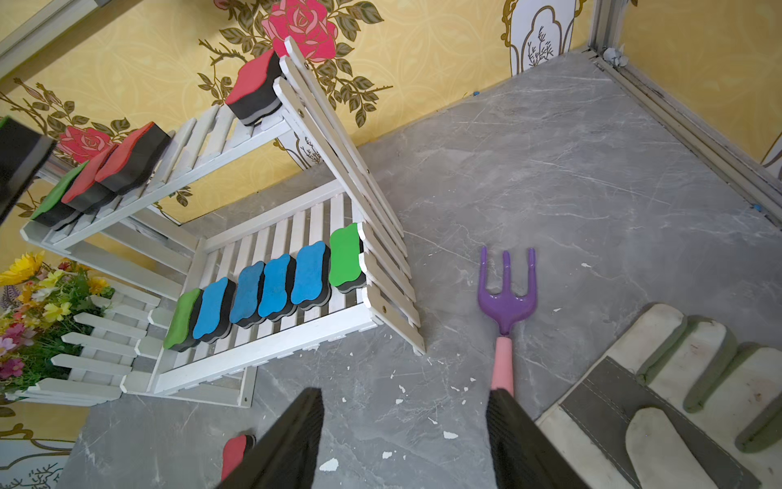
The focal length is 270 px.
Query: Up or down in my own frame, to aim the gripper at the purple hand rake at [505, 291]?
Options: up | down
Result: down
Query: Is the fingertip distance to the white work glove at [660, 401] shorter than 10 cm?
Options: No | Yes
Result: No
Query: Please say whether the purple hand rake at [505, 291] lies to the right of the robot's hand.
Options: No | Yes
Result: Yes
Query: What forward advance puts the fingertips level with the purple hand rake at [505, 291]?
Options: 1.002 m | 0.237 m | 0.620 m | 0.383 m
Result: 0.237 m
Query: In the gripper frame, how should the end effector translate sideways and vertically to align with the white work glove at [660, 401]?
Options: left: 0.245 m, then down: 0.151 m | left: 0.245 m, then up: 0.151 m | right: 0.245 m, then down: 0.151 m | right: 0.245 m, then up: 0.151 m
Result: right: 0.245 m, then down: 0.151 m
